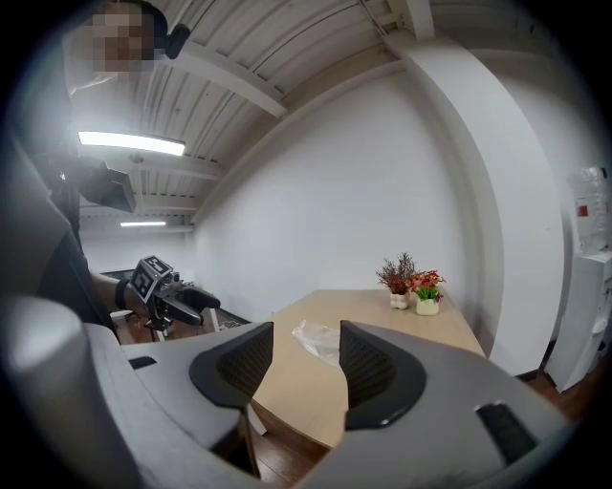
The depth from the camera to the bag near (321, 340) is 52.1 cm.
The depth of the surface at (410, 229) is 90.9 cm.
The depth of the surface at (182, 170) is 167.6 cm.
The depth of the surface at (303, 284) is 145.9 cm.
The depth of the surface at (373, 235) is 106.4 cm.
